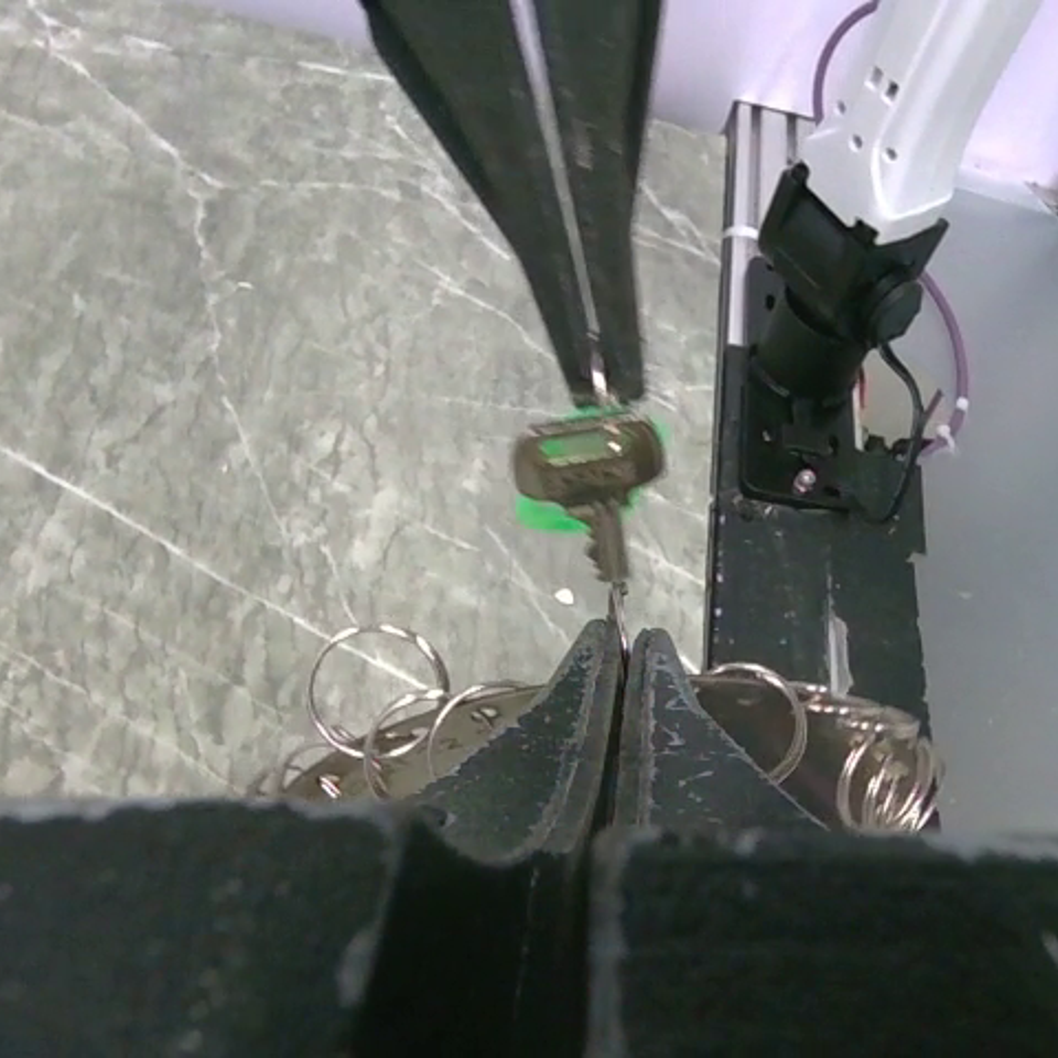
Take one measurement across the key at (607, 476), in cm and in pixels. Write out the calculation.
Physical size ~ 1.9 cm
Edge pixels: (569, 512), (655, 433)
Size in pixels = sqrt((655 - 569)**2 + (512 - 433)**2) = 117 px
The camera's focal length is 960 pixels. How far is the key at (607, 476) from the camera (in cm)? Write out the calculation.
Depth = focal length * physical size / size in pixels = 960 * 1.9 / 117 = 15.6 cm
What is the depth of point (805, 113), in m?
0.771
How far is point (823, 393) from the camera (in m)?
0.569
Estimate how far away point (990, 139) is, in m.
0.764
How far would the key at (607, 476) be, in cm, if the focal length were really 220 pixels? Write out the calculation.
Depth = focal length * physical size / size in pixels = 220 * 1.9 / 117 = 3.6 cm
